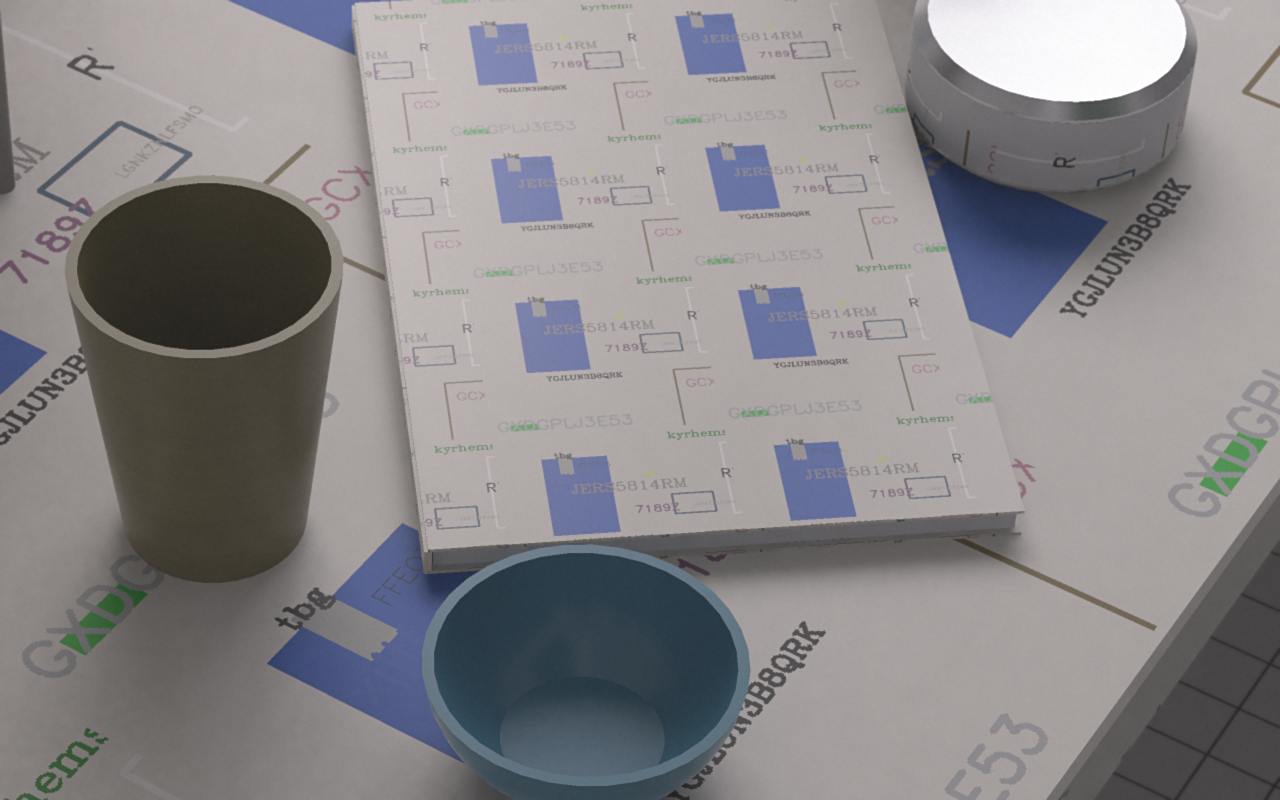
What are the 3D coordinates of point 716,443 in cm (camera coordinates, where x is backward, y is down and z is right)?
(-105.2, 1.2, 2.1)

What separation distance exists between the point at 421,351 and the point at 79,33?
0.608ft

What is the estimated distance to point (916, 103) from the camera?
1.16 metres

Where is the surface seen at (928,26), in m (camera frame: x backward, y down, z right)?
(-1.149, -0.111, 0.086)

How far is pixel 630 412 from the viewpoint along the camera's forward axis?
41.71 inches

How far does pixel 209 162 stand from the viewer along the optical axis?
114.3 centimetres

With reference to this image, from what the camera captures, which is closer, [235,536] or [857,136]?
[235,536]

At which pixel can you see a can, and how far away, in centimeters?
(1051, 87), 113.0 centimeters

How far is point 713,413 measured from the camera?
106.1cm

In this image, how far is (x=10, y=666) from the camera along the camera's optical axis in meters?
0.99

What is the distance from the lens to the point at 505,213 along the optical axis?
1.12m

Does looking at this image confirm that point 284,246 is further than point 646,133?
No

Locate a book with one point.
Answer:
[668,282]

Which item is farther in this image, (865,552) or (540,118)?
(540,118)

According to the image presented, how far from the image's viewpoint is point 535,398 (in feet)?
3.48

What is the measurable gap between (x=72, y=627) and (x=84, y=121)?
207mm

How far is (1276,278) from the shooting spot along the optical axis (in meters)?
1.13

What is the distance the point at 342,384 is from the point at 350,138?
107mm
